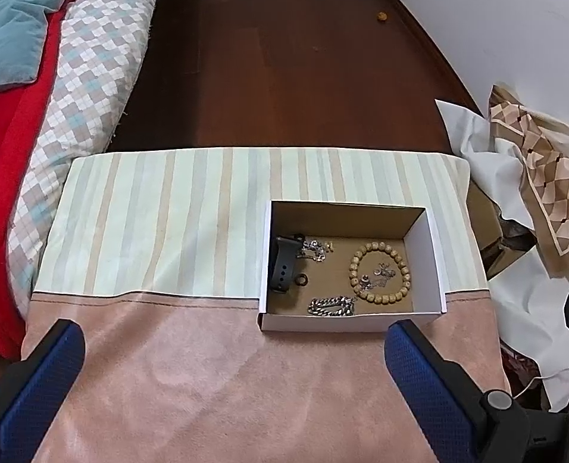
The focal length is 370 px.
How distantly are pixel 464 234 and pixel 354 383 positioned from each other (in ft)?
0.81

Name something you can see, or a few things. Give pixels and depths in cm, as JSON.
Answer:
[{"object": "counter", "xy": [218, 407], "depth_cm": 33.7}, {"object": "shallow white box", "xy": [432, 264], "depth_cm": 35.9}]

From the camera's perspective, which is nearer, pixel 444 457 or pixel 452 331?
pixel 444 457

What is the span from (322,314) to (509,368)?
2.178ft

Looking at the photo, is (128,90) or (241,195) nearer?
(241,195)

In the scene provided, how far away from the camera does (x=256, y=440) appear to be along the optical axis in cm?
32.3

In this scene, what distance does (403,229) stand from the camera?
0.42 metres

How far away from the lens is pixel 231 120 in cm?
112.7

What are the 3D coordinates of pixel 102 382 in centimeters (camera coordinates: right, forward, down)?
(-18.9, 33.1, 16.6)

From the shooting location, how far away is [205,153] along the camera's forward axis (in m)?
0.49

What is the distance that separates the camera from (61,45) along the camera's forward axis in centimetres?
55.2

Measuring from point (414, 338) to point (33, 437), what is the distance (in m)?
0.11

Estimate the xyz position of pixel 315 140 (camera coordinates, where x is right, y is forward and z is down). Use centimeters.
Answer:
(10.1, 111.0, -28.1)

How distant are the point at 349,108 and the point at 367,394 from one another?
1.04 meters

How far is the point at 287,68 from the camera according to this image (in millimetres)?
1276

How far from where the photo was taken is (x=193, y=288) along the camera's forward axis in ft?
1.29

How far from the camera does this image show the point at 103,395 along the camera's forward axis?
0.33m

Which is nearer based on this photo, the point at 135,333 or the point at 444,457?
the point at 444,457
